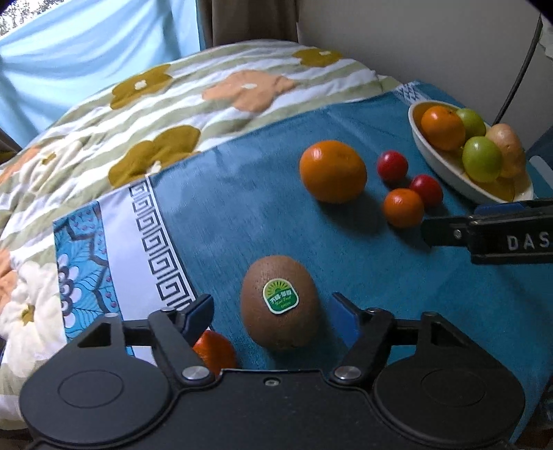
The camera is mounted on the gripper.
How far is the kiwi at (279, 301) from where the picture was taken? 14.2 cm
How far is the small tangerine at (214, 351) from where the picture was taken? 13.9 cm
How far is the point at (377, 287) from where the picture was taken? 18.2 cm
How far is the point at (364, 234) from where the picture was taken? 20.7 cm
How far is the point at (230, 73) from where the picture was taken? 76.0 cm
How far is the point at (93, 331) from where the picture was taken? 7.6 cm
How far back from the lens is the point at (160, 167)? 53.7 cm
